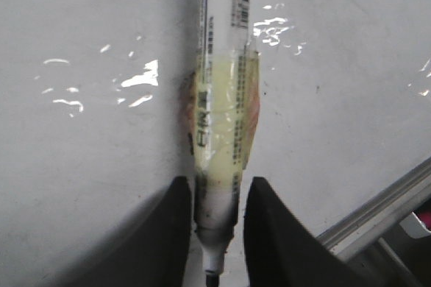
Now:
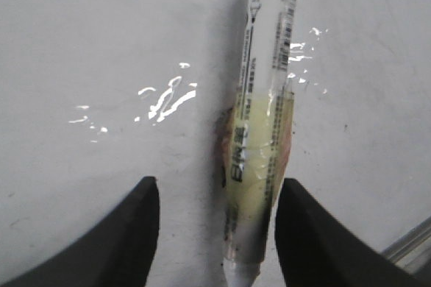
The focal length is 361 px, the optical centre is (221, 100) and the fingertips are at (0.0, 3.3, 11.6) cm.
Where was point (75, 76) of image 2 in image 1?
[28, 27]
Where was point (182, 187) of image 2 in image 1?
[147, 147]
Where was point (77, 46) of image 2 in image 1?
out of view
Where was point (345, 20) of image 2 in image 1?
out of view
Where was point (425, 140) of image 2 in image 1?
[396, 104]
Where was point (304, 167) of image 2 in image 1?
[275, 128]
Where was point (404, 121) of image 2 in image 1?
[376, 83]
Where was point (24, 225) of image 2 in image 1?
out of view
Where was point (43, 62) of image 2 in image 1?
out of view
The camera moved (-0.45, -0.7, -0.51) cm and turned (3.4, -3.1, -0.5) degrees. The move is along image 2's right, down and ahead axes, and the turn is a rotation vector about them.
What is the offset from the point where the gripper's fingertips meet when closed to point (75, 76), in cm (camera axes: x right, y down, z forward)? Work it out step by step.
Same point in image 1: (28, 27)
Lens distortion: small
Corrected for the turn = (28, 27) rotated by (-3.4, 3.1, 0.5) degrees = (55, 49)
Shift in y = 49 - 76 = -27 px
Pixels from centre = 49 - 100 = -51 px
Depth = (focal length * move down - pixels from centre * move ahead) / shift = (361 * (-0.7) - (-51) * (-0.51)) / (-27) = (-252.7 - 26.01) / (-27) = -278.71 / (-27) = 10.3 cm
Right of the camera = (x - centre x) * depth / focal length = (75 - 221) * 10.3 / 361 = -4.2 cm
Down from the camera = (y - centre y) * depth / focal length = (76 - 100) * 10.3 / 361 = -0.7 cm
Offset = (right, down, depth) - fingertips = (-4.2, -0.7, 10.3) - (0.0, 3.3, 11.6) = (-4.2, -4.0, -1.3) cm
Is that point where the fingertips would close? no
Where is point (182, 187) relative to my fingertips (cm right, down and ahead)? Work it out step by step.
Same point in image 1: (147, 147)
Lens distortion: small
Corrected for the turn = (147, 147) rotated by (-3.4, 3.1, 0.5) degrees = (166, 168)
Shift in y = 168 - 187 = -19 px
Pixels from centre = 168 - 100 = 68 px
Depth = (focal length * move down - pixels from centre * move ahead) / shift = (361 * (-0.7) - 68 * (-0.51)) / (-19) = (-252.7 - (-34.68)) / (-19) = -218.02 / (-19) = 11.5 cm
Right of the camera = (x - centre x) * depth / focal length = (182 - 221) * 11.5 / 361 = -1.2 cm
Down from the camera = (y - centre y) * depth / focal length = (187 - 100) * 11.5 / 361 = 2.8 cm
Offset = (right, down, depth) - fingertips = (-1.2, 2.8, 11.5) - (0.0, 3.3, 11.6) = (-1.2, -0.5, -0.1) cm
Is that point where the fingertips would close? yes
